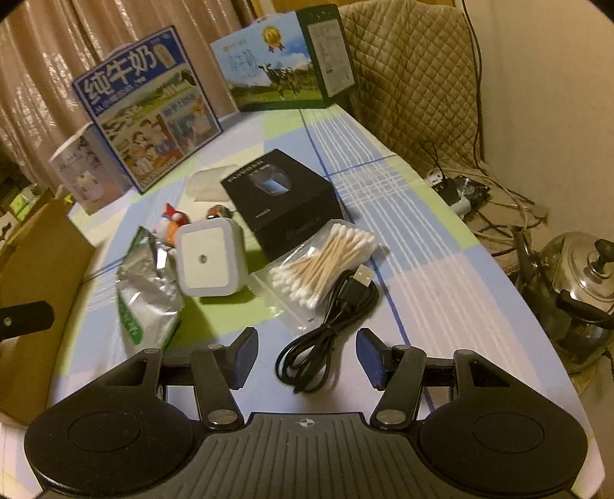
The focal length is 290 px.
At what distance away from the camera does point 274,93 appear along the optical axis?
515mm

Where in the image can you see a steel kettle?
(583,292)

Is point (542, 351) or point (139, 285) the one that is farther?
point (139, 285)

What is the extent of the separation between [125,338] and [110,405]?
0.688ft

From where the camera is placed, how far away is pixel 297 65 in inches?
16.81

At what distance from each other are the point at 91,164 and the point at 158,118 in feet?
0.613

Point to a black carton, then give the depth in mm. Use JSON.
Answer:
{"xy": [284, 200], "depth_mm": 243}

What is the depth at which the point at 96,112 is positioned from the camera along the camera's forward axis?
1.134 ft

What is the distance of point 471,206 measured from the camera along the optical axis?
62.1cm

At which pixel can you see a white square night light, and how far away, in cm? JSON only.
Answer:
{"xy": [209, 261], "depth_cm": 22.8}

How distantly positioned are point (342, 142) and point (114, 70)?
43.0cm

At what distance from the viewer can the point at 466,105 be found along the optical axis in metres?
0.631

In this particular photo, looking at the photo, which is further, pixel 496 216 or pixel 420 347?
pixel 496 216

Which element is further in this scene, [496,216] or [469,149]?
[469,149]

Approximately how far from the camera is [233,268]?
22.4 cm

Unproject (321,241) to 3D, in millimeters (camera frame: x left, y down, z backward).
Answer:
(-11, -19, -233)

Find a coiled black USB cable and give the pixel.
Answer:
(326, 334)

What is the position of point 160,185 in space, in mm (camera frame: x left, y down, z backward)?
(280, -150, -480)

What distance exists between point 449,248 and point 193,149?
523mm

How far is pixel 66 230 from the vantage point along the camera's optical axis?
34.7 cm

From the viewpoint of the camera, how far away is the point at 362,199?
284 mm
